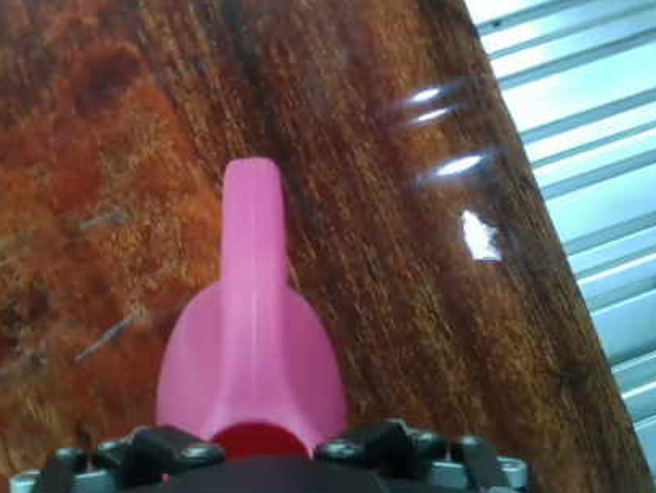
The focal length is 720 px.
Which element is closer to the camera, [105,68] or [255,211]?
[255,211]

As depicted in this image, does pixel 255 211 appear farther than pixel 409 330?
No

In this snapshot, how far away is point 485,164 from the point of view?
49.4cm

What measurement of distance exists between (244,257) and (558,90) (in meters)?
0.328

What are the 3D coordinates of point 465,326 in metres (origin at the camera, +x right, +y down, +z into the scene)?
(0.091, 0.053, 0.487)

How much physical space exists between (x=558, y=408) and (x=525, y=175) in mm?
155

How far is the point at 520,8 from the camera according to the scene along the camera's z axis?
505 millimetres

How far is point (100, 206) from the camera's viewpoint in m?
0.459

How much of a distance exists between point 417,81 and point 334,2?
0.254 ft

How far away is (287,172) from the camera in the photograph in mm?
476

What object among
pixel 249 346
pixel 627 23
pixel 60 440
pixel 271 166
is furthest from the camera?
pixel 627 23

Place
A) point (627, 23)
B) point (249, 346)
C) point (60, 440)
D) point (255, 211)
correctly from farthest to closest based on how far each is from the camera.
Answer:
point (627, 23), point (60, 440), point (255, 211), point (249, 346)

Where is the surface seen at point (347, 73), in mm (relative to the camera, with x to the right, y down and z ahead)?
(13, -116, 485)

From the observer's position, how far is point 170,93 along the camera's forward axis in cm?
46.9

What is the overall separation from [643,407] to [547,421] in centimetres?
6.7

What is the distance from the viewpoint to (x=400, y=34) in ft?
1.613

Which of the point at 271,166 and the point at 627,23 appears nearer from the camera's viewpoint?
the point at 271,166

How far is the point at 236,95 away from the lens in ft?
1.557

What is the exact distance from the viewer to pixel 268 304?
0.251 meters

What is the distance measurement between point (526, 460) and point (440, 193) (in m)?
0.182

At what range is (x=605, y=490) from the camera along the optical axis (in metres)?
0.493

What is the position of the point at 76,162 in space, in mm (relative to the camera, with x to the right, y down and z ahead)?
(-163, -54, 458)

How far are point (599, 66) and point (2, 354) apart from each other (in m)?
0.439
